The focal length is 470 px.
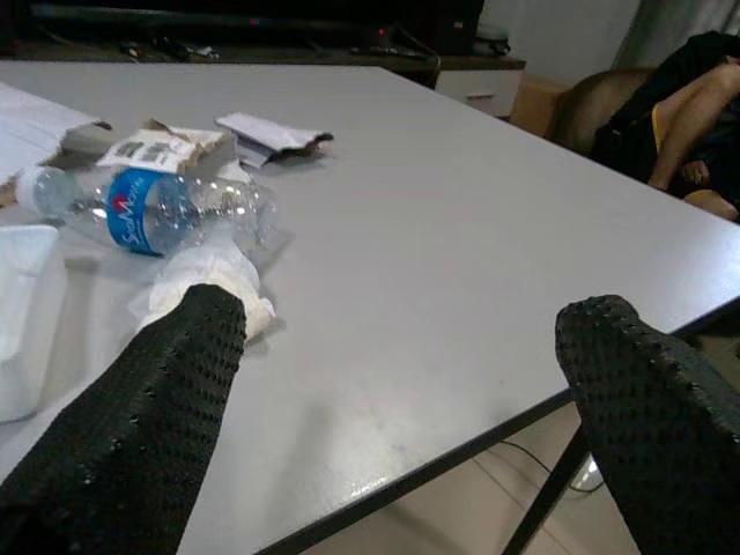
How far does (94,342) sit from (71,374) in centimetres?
2.1

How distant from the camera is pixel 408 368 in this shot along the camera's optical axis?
23.5 centimetres

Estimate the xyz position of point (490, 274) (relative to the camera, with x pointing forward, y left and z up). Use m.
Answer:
(0.315, -0.083, 0.000)

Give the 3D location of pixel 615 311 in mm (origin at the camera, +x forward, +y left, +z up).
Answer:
(86, -46, -7)

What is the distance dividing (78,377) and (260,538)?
0.110 m

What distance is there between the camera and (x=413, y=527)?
843 mm

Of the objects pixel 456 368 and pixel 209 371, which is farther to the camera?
pixel 456 368

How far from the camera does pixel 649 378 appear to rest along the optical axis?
7.2 centimetres

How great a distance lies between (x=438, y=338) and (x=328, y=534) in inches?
4.52

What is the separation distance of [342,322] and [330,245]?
78 millimetres

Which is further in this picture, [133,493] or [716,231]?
[716,231]

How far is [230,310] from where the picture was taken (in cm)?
9.1

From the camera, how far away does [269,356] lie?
22.9 centimetres

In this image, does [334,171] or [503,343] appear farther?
[334,171]

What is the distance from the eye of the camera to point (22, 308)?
0.200 meters

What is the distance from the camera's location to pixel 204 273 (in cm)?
22.5

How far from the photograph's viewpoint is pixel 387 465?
0.623ft
